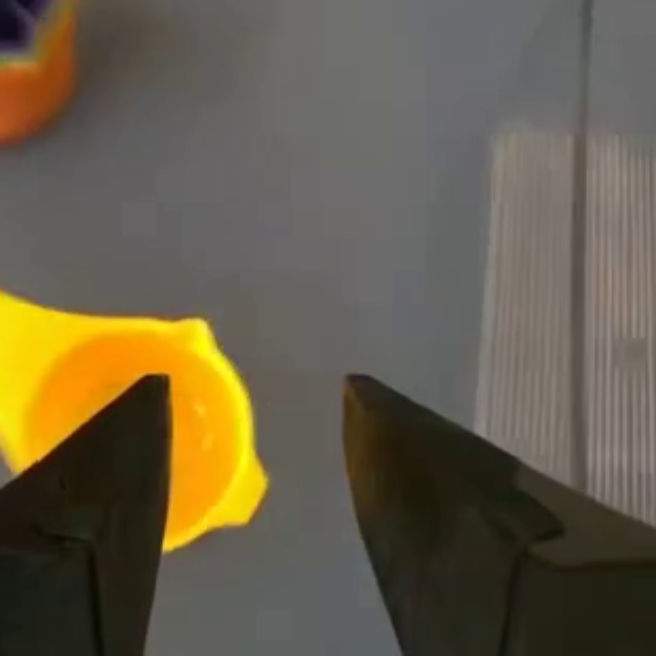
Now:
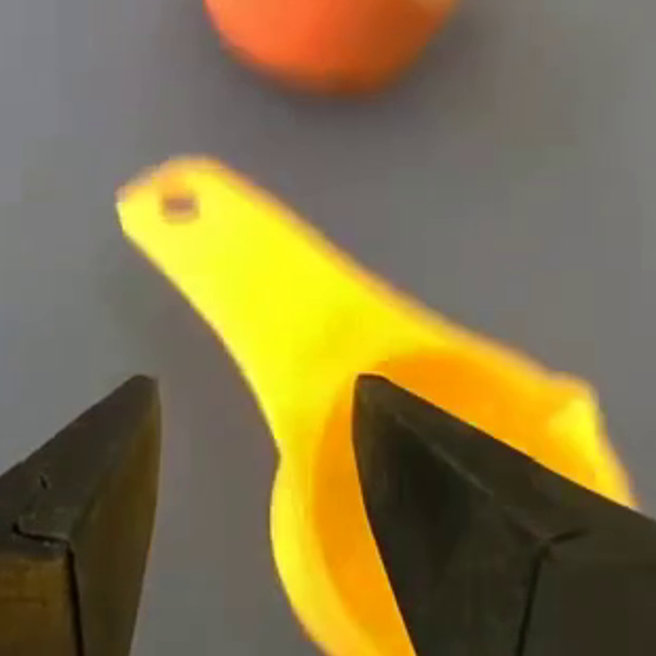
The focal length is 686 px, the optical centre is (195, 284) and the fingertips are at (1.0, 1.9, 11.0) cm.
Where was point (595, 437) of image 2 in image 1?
[214, 351]
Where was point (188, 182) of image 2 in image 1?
out of view
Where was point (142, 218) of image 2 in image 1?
out of view
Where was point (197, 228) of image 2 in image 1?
out of view
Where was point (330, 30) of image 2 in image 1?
out of view
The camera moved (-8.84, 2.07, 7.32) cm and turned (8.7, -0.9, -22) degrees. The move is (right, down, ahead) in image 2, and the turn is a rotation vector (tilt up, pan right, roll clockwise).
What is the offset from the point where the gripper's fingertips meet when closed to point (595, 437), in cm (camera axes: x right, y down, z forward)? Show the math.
In image 1: (214, 351)
Lens distortion: small
Without the rotation = (214, 351) rotated by (-8.7, 0.9, 22) degrees = (178, 460)
Disparity in x = 178 − 595 = -417 px
Pixels from centre = 178 − 195 = -17 px
Depth = (focal length × move right − pixels from centre × move ahead) / disparity = (686 × (-8.84) − (-17) × 7.32) / (-417) = (-6064.24 − (-124.44)) / (-417) = -5939.8 / (-417) = 14.2 cm
Right of the camera = (x − centre x) × depth / focal length = (595 − 195) × 14.2 / 686 = 8.3 cm
Down from the camera = (y − centre y) × depth / focal length = (437 − 284) × 14.2 / 686 = 3.2 cm
Offset = (right, down, depth) − fingertips = (8.3, 3.2, 14.2) − (1.0, 1.9, 11.0) = (7.3, 1.3, 3.2) cm
Between the fingers? no
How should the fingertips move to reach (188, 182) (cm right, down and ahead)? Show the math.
In image 1: out of view, so can't triangulate
Estimated depth ≈ 15.4 cm
Right of the camera = (x − centre x) × depth / focal length = (188 − 195) × 15.4 / 686 = -0.2 cm
Down from the camera = (y − centre y) × depth / focal length = (182 − 284) × 15.4 / 686 = -2.3 cm
Offset = (right, down, depth) − fingertips = (-0.2, -2.3, 15.4) − (1.0, 1.9, 11.0) = (-1.2, -4.2, 4.4) cm
Between the fingers? no
